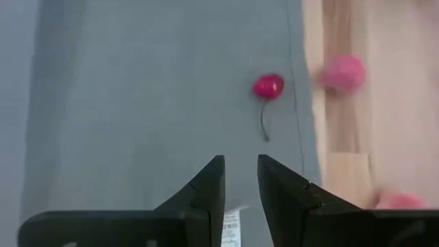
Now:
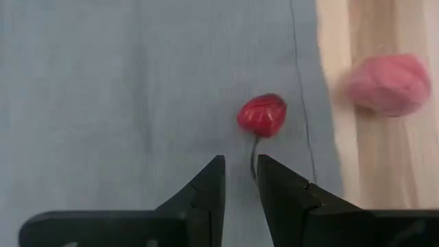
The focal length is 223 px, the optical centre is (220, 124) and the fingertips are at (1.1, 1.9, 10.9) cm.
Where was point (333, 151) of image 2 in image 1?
[310, 114]
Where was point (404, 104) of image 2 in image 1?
[353, 84]
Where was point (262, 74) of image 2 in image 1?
[268, 61]
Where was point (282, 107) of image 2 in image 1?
[281, 82]
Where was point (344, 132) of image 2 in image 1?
[318, 103]
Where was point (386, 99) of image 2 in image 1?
[343, 81]
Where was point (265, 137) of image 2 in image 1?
[271, 100]
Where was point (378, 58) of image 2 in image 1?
[339, 57]
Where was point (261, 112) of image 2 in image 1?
[270, 82]
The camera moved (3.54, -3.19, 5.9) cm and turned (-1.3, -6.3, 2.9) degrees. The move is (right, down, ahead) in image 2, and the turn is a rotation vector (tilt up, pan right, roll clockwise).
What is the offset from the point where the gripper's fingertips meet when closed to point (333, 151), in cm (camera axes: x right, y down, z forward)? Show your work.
In image 1: (310, 114)
Lens distortion: small
Corrected for the turn = (310, 114) rotated by (1.3, 6.3, -2.9) degrees = (339, 103)
Parallax in y = 103 − 151 = -48 px
Pixels from centre = 103 − 124 = -21 px
Depth = (focal length × move down − pixels from centre × move ahead) ÷ parallax = (223 × (-3.19) − (-21) × 5.9) ÷ (-48) = (-711.37 − (-123.9)) ÷ (-48) = -587.47 ÷ (-48) = 12.2 cm
Right of the camera = (x − centre x) × depth ÷ focal length = (333 − 220) × 12.2 ÷ 223 = 6.2 cm
Down from the camera = (y − centre y) × depth ÷ focal length = (151 − 124) × 12.2 ÷ 223 = 1.5 cm
Offset = (right, down, depth) − fingertips = (6.2, 1.5, 12.2) − (1.1, 1.9, 10.9) = (5.1, -0.4, 1.3) cm
Between the fingers? no
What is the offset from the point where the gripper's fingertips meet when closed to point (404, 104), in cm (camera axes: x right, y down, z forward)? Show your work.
In image 1: (353, 84)
Lens distortion: small
Corrected for the turn = (353, 84) rotated by (1.3, 6.3, -2.9) degrees = (387, 68)
Parallax in y = 68 − 104 = -36 px
Pixels from centre = 68 − 124 = -56 px
Depth = (focal length × move down − pixels from centre × move ahead) ÷ parallax = (223 × (-3.19) − (-56) × 5.9) ÷ (-36) = (-711.37 − (-330.4)) ÷ (-36) = -380.97 ÷ (-36) = 10.6 cm
Right of the camera ≈ 8.9 cm
Down from the camera ≈ -1.0 cm
Offset = (right, down, depth) − fingertips = (8.9, -1.0, 10.6) − (1.1, 1.9, 10.9) = (7.8, -2.9, -0.3) cm
Between the fingers? no
